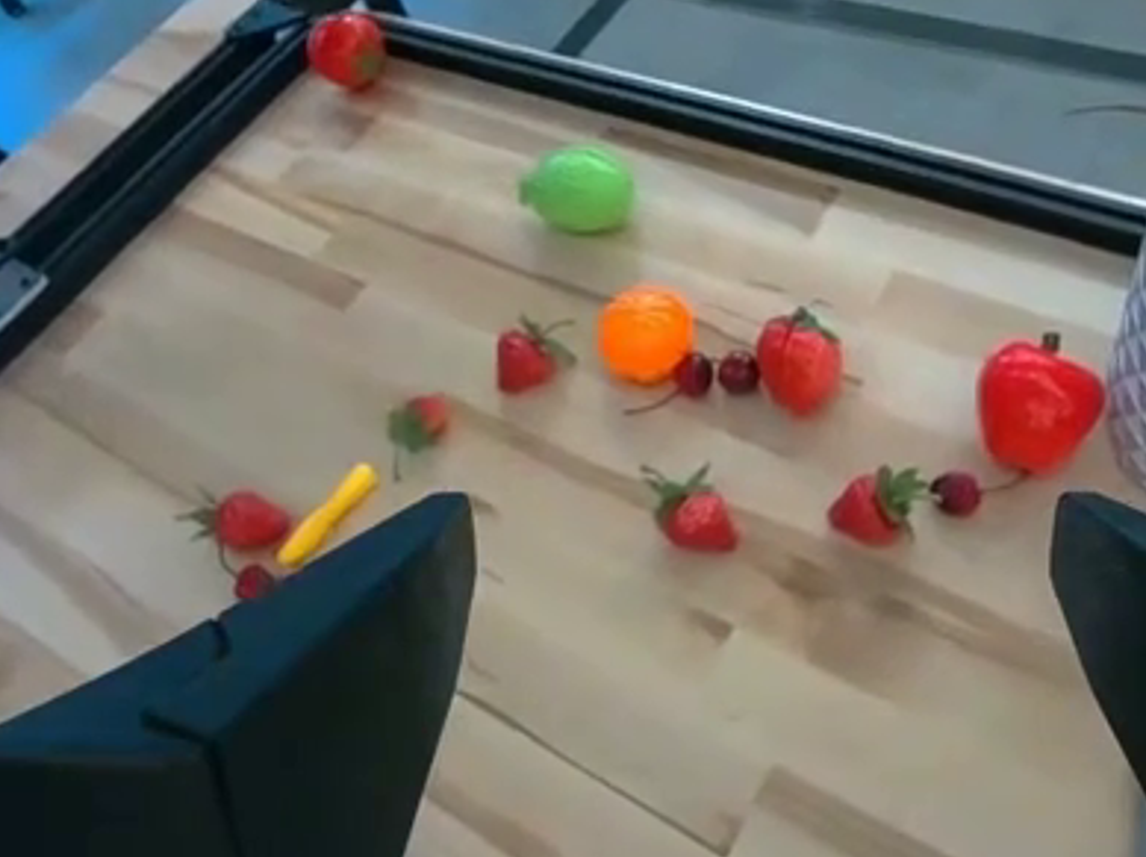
- If the picture were rotated 90 degrees clockwise, would the red tomato @ [346, 36] appear below or above the red pepper @ [1041, 393]?
- above
- If the photo were rotated 90 degrees clockwise, would the red pepper @ [1041, 393] appear above or below the red tomato @ [346, 36]?
- below
